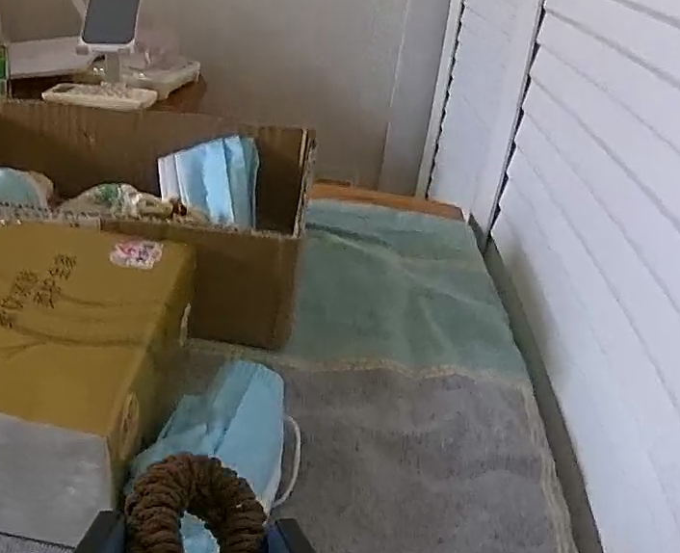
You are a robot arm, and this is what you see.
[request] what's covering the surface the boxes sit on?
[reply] A green and grey cloth is spread over it.
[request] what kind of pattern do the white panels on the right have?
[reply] horizontal louvred slats
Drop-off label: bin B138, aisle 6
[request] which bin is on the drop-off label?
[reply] The drop-off label says bin B138.
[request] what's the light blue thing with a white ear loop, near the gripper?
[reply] a disposable face mask
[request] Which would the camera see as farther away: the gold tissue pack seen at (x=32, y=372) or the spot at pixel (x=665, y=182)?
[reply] The spot at pixel (x=665, y=182)
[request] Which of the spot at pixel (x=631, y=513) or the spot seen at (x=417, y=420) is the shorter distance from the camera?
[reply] The spot at pixel (x=631, y=513)
